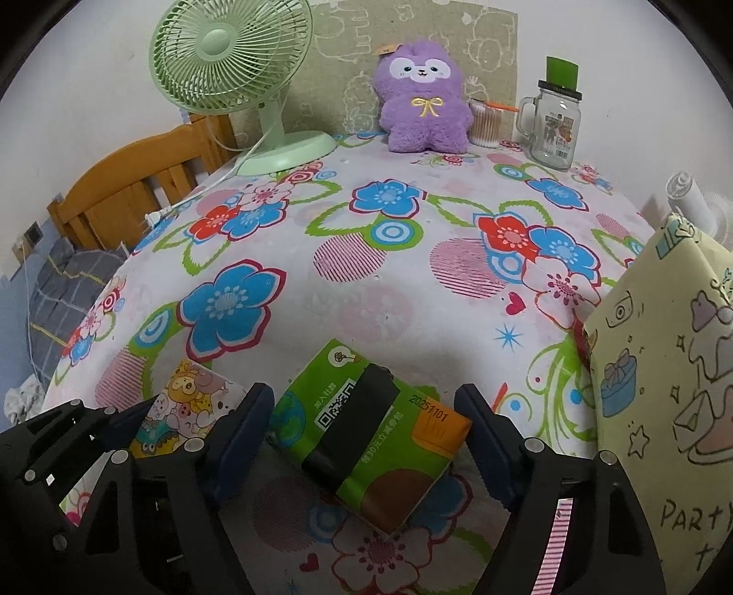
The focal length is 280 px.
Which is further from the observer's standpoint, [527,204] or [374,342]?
[527,204]

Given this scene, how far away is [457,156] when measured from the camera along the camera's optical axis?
1.107 ft

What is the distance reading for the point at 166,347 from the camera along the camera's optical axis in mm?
162

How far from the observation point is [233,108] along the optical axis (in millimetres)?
260

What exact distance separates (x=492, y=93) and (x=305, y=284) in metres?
0.496

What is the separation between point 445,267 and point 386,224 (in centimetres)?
6.9

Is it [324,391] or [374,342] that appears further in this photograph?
[374,342]

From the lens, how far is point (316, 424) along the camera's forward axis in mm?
102

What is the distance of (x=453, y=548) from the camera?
0.082m

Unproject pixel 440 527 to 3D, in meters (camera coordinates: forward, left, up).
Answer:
(0.089, -0.032, -0.089)

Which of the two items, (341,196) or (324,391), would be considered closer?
(324,391)

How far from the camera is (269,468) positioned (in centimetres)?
11.2

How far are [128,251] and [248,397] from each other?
0.932m

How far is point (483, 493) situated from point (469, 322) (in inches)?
3.74

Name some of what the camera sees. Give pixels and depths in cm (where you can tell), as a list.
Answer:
- purple plush toy (424, 110): 30.6 cm
- green tissue pack (366, 425): 9.8 cm
- cream gift bag (664, 366)

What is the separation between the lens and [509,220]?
22.4cm

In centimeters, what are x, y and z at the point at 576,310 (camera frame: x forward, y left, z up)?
(15.3, -14.4, 0.2)

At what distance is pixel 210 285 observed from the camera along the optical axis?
0.198 m
